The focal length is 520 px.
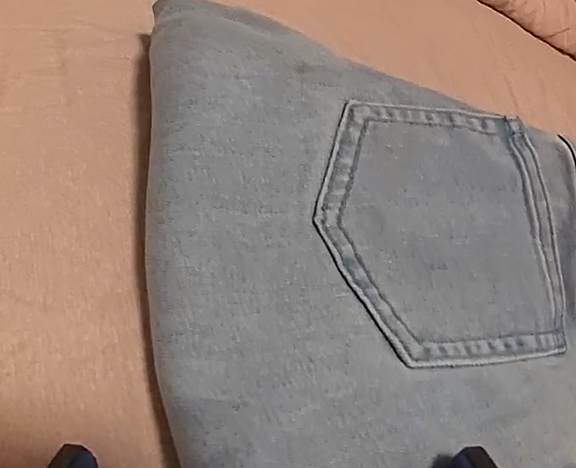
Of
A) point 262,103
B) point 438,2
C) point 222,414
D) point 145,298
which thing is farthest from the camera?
point 438,2

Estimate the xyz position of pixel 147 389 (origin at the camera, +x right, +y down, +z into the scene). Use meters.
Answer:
(-0.035, 0.038, 0.122)

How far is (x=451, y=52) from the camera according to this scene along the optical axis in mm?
402

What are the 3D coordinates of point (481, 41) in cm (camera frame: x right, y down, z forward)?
(19.2, -19.9, 47.7)

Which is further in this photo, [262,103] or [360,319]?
[262,103]

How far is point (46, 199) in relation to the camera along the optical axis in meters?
0.14

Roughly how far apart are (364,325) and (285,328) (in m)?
0.02

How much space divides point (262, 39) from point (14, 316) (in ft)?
0.40

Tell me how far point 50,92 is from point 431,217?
139mm

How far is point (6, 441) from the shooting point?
0.10 meters

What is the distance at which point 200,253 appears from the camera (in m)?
0.13

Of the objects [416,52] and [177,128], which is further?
[416,52]

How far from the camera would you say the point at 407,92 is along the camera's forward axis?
0.625 ft

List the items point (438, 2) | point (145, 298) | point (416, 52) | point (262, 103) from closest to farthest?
1. point (145, 298)
2. point (262, 103)
3. point (416, 52)
4. point (438, 2)

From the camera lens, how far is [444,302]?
0.513 ft

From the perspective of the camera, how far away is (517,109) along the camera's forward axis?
40.1 cm

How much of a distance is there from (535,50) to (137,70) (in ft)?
1.93

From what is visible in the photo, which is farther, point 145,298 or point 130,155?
point 130,155

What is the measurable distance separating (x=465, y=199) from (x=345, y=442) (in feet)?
0.34

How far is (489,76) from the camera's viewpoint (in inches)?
16.43

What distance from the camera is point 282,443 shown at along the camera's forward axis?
11.0 centimetres

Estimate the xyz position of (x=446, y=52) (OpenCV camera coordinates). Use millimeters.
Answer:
(128, -151, 395)

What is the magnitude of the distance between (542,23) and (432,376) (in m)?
0.72
